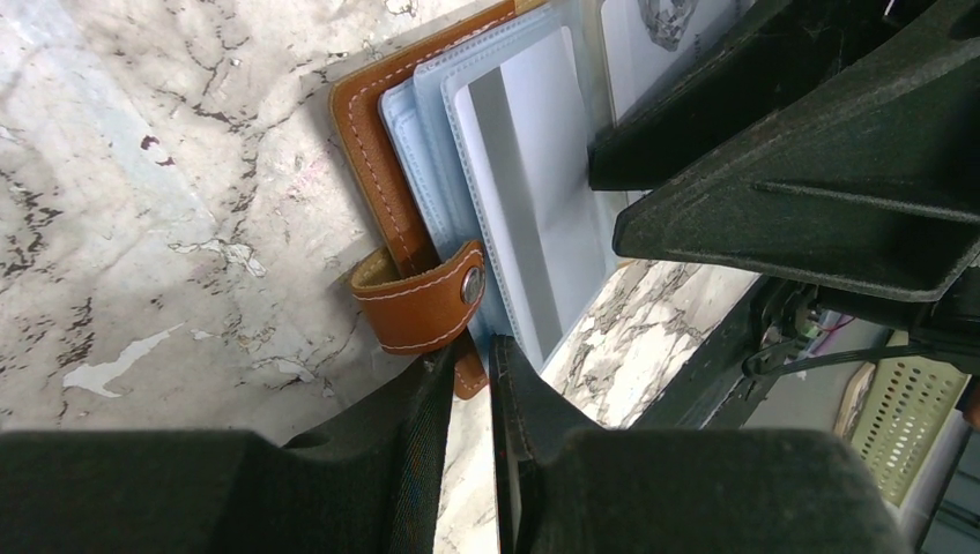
Q1. How far must the fingertips go to be at the wallet at x=470, y=118 in inches? Digits only.
A1. 2.6

